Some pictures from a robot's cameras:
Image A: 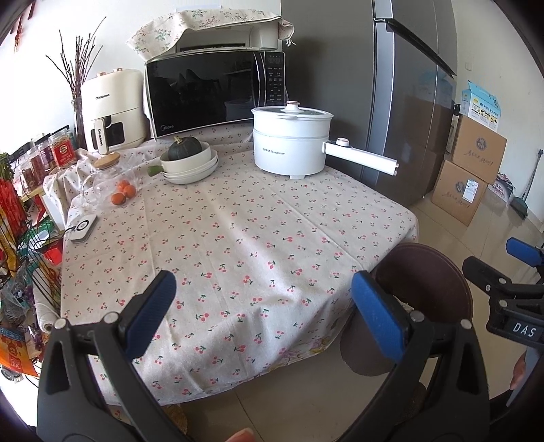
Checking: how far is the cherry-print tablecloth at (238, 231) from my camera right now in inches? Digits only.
15.3
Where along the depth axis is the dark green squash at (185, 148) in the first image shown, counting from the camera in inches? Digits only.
20.7
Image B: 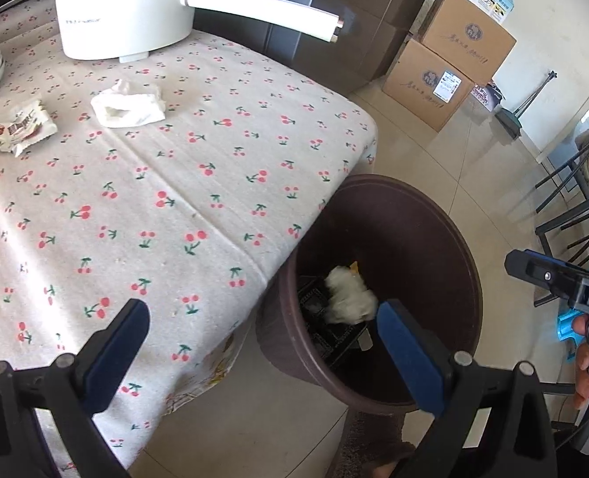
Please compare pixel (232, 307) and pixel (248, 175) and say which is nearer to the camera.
pixel (232, 307)
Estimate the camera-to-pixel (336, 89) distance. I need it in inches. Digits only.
28.4
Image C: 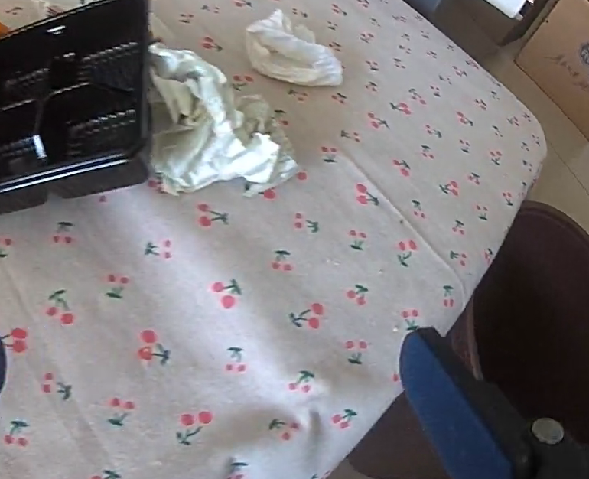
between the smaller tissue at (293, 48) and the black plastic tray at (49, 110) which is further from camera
smaller tissue
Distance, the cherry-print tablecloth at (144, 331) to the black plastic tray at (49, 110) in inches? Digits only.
4.6
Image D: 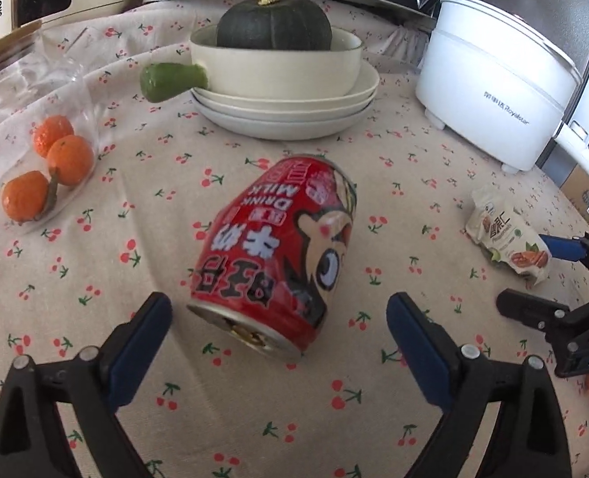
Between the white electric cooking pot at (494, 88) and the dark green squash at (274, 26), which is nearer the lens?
dark green squash
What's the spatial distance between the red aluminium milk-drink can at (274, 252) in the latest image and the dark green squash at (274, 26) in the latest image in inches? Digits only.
6.7
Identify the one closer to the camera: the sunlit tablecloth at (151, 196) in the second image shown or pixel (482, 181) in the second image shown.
sunlit tablecloth at (151, 196) in the second image shown
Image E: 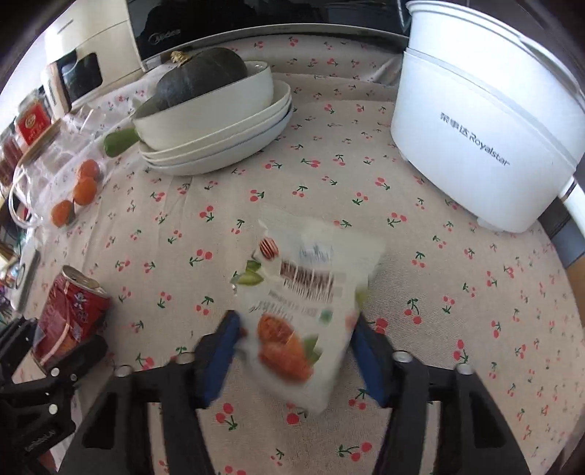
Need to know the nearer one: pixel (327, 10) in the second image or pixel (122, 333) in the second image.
pixel (122, 333) in the second image
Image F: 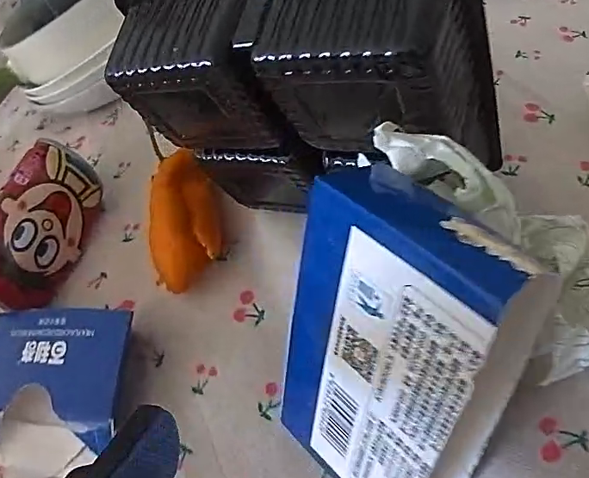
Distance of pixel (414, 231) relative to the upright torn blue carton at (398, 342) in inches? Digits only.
1.0
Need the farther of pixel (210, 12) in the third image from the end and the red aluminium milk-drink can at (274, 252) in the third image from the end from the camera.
pixel (210, 12) in the third image from the end
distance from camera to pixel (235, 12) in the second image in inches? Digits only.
9.7
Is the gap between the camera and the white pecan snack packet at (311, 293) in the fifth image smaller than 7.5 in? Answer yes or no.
yes
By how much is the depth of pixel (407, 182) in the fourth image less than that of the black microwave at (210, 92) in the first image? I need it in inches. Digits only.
13.8
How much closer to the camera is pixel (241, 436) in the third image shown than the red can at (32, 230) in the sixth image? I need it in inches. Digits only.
1.9
